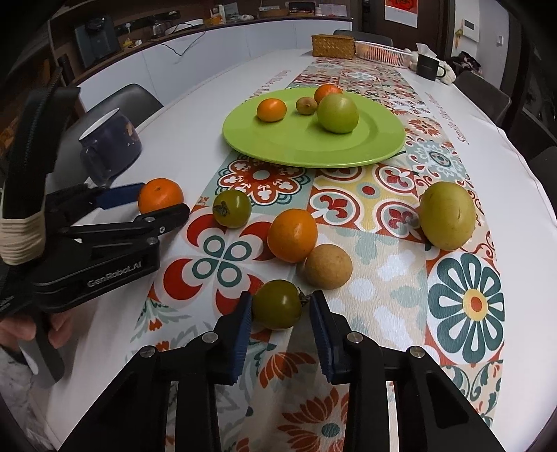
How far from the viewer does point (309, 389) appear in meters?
0.098

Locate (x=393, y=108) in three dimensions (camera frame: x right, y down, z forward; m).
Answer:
(0.190, -0.223, 0.278)

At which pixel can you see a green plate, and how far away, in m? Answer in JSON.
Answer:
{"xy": [376, 146], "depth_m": 0.185}

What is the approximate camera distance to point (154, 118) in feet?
1.152

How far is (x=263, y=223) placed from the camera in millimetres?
163

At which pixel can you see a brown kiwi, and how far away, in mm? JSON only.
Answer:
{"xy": [328, 266], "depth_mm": 115}

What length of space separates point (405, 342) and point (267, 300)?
0.090m

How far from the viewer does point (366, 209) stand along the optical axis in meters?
0.163

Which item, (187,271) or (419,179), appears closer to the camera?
(187,271)

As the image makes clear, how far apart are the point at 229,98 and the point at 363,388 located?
444 mm

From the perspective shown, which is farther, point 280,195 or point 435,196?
point 280,195

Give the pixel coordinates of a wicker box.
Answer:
(332,45)

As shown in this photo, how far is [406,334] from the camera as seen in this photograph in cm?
10.8

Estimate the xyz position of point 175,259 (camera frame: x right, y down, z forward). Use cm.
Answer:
(-8.3, 1.5, 15.3)

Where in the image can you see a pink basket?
[383,51]

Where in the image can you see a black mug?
[428, 67]

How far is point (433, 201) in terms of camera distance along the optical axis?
4.65 inches

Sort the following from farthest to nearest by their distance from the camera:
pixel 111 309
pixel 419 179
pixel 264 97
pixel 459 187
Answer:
pixel 264 97 → pixel 419 179 → pixel 111 309 → pixel 459 187

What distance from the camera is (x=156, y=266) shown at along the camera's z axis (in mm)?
109

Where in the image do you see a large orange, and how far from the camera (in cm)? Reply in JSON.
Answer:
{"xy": [160, 194], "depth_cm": 15.1}

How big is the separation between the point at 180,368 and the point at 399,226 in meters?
0.167

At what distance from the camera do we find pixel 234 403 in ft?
0.315

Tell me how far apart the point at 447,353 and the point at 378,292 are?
0.228 feet
